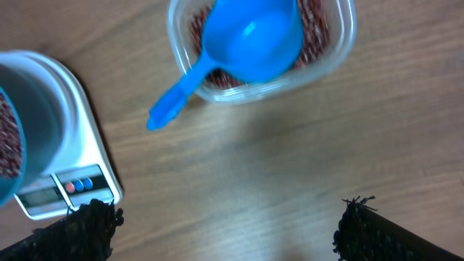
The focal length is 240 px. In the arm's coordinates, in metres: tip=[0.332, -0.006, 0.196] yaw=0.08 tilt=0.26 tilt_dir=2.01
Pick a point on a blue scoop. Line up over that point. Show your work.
Blue scoop: pixel (239, 32)
Spot straight below the gripper: (245, 127)
Gap right in the picture: about -0.006 m
Gap up in the picture: about 0.101 m
Picture right, in the arm's axes = (cos(yaw), sin(yaw)) = (cos(0.08), sin(0.08)) = (0.997, 0.080)
Picture up, in the arm's axes = (-sin(yaw), cos(yaw)) = (-0.080, 0.997)
Move = gap right * picture right + gap up * picture up = -0.006 * (0.997, 0.080) + 0.101 * (-0.080, 0.997) = (-0.014, 0.100) m
New position = tip + move = (0.332, -0.006) + (-0.014, 0.100) = (0.318, 0.094) m
Distance to move = sqrt((-0.014)^2 + 0.100^2) = 0.101 m
Already lined up (within 0.02 m)? 0.101 >= 0.02, so no
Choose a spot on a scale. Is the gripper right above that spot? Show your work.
Scale: pixel (76, 180)
Spot straight below the gripper: (245, 127)
Gap right in the picture: about -0.227 m
Gap up in the picture: about -0.074 m
Picture right, in the arm's axes = (cos(yaw), sin(yaw)) = (cos(0.08), sin(0.08)) = (0.997, 0.080)
Picture up, in the arm's axes = (-sin(yaw), cos(yaw)) = (-0.080, 0.997)
Move = gap right * picture right + gap up * picture up = -0.227 * (0.997, 0.080) + (-0.074) * (-0.080, 0.997) = (-0.220, -0.092) m
New position = tip + move = (0.332, -0.006) + (-0.220, -0.092) = (0.112, -0.098) m
Distance to move = sqrt((-0.220)^2 + (-0.092)^2) = 0.238 m
Lined up (within 0.02 m)? 0.238 >= 0.02, so no
